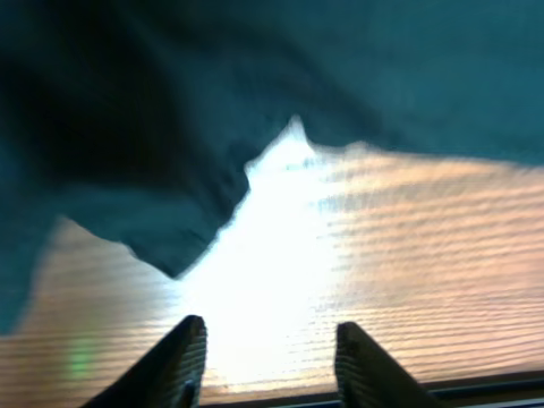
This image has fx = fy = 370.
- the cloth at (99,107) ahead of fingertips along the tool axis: 56mm
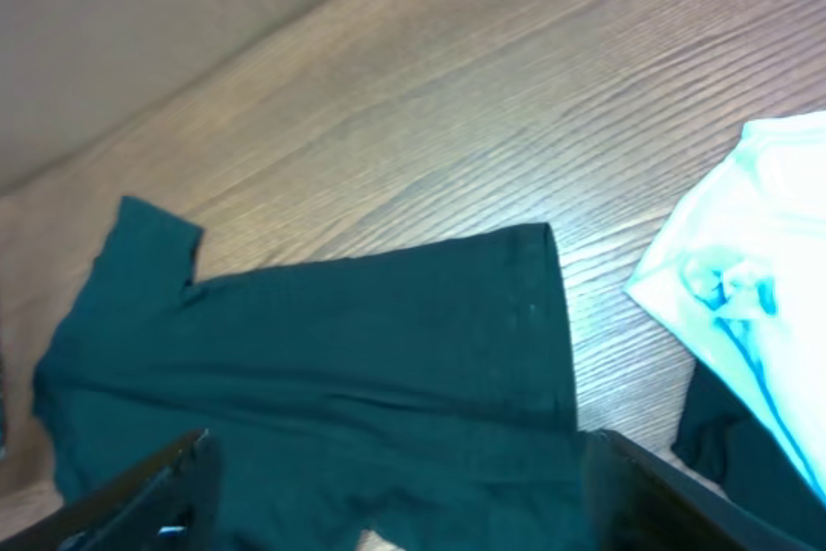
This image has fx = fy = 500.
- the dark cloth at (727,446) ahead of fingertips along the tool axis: 183mm
